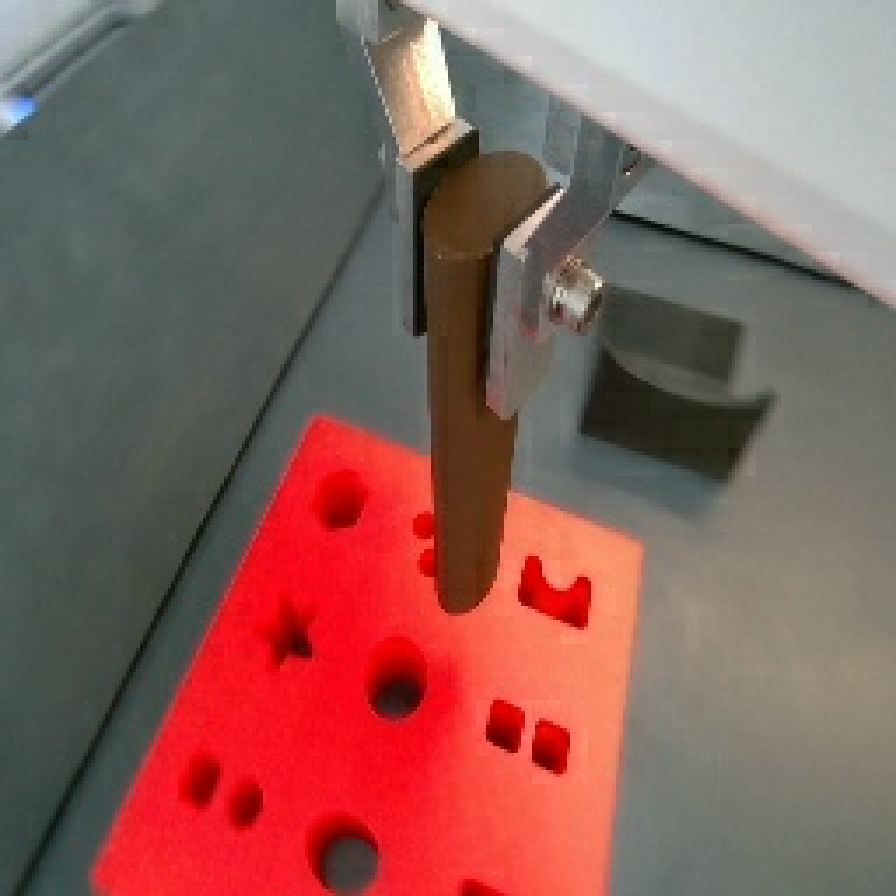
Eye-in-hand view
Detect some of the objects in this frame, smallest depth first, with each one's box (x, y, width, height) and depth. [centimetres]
- red board with holes: [94, 420, 546, 476], 29.6 cm
- dark gray block: [0, 0, 378, 892], 40.9 cm
- dark gray block: [581, 290, 193, 190], 47.6 cm

